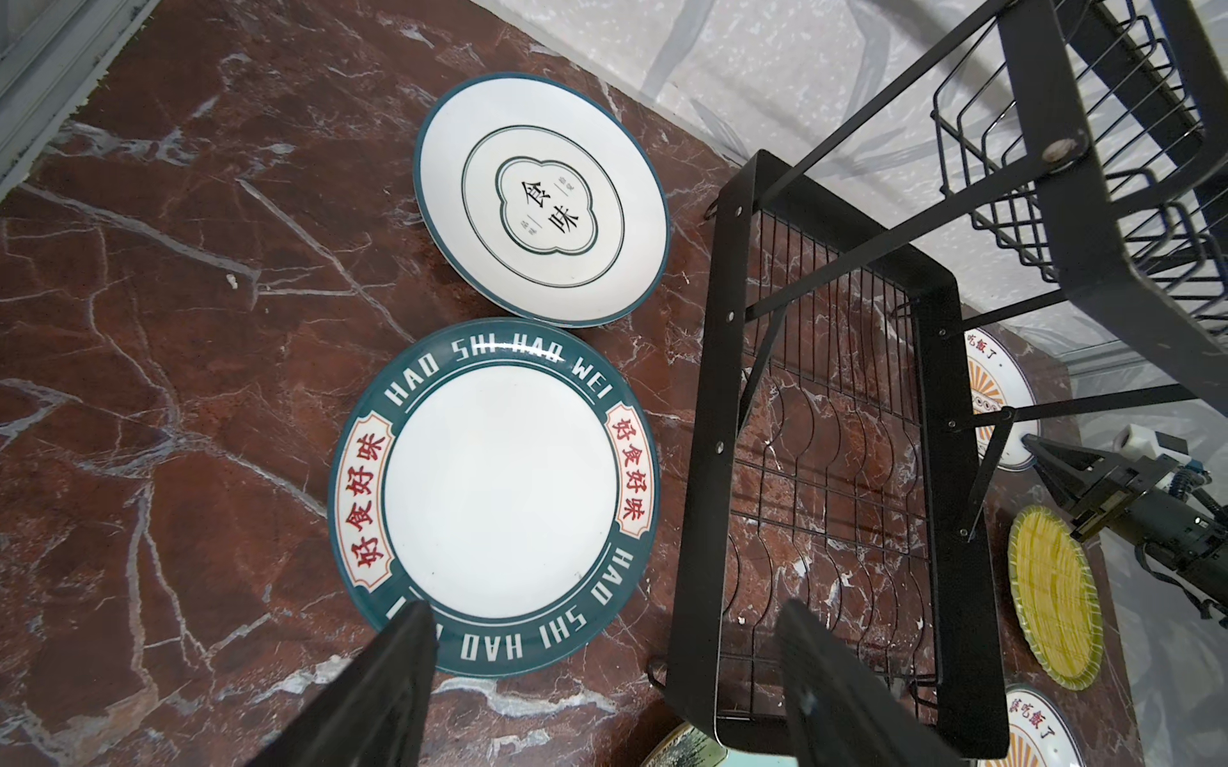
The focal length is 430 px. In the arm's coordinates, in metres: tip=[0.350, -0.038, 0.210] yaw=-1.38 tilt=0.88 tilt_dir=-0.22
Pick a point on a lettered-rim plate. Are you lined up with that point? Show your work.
Lettered-rim plate: at (488, 645)
Spot straight below the gripper: (474, 568)
Offset right in the image: about 0.009 m
Offset up in the image: about -0.037 m
Image right, in the arm's axes = (cos(yaw), sin(yaw)) = (cos(-1.38), sin(-1.38)) = (0.190, -0.982)
Image up, in the arm's axes = (-sin(yaw), cos(yaw)) = (0.982, 0.190)
Move = offset right * image right + offset up * image up = 0.009 * (0.190, -0.982) + (-0.037) * (0.982, 0.190) = (-0.035, -0.016) m
Target = tip + move = (0.350, -0.038) + (-0.035, -0.016) = (0.315, -0.054) m
Distance to move = sqrt((-0.035)^2 + (-0.016)^2) = 0.038 m
Lined up (within 0.02 m)? 0.038 >= 0.02, so no
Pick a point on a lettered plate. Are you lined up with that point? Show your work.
Lettered plate: at (496, 488)
Spot straight below the gripper: (474, 568)
Offset right in the image: about 0.010 m
Offset up in the image: about 0.044 m
Image right, in the arm's axes = (cos(yaw), sin(yaw)) = (cos(-1.38), sin(-1.38)) = (0.190, -0.982)
Image up, in the arm's axes = (-sin(yaw), cos(yaw)) = (0.982, 0.190)
Move = offset right * image right + offset up * image up = 0.010 * (0.190, -0.982) + 0.044 * (0.982, 0.190) = (0.045, -0.001) m
Target = tip + move = (0.350, -0.038) + (0.045, -0.001) = (0.395, -0.039) m
Distance to move = sqrt(0.045^2 + (-0.001)^2) = 0.045 m
Lined up (within 0.02 m)? 0.045 >= 0.02, so no
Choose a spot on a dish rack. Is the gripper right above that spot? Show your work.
Dish rack: at (833, 403)
Spot straight below the gripper: (474, 568)
Offset right in the image: about 0.341 m
Offset up in the image: about 0.134 m
Image right, in the arm's axes = (cos(yaw), sin(yaw)) = (cos(-1.38), sin(-1.38)) = (0.190, -0.982)
Image up, in the arm's axes = (-sin(yaw), cos(yaw)) = (0.982, 0.190)
Move = offset right * image right + offset up * image up = 0.341 * (0.190, -0.982) + 0.134 * (0.982, 0.190) = (0.196, -0.309) m
Target = tip + move = (0.350, -0.038) + (0.196, -0.309) = (0.546, -0.347) m
Distance to move = sqrt(0.196^2 + (-0.309)^2) = 0.366 m
Lined up (within 0.02 m)? 0.366 >= 0.02, so no
